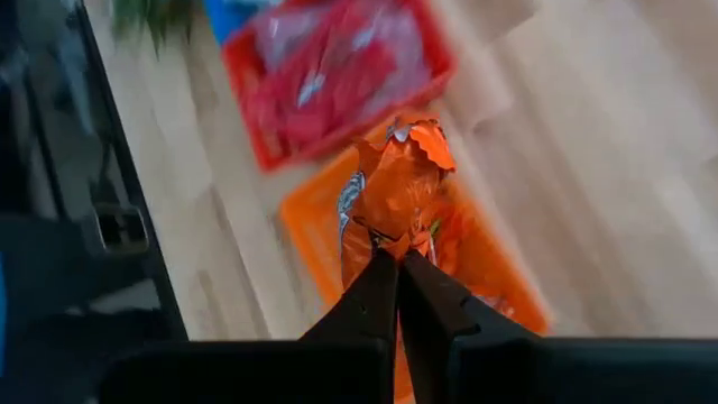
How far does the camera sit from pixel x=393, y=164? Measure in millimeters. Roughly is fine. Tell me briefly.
Somewhere near 97mm.
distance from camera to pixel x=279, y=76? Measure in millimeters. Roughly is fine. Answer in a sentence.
I'd say 270mm.
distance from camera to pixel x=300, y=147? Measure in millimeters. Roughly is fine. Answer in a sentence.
That's 272mm.
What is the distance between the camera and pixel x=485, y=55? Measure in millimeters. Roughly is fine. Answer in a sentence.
Its depth is about 264mm.
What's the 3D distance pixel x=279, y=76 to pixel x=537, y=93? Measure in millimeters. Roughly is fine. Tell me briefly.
roughly 185mm
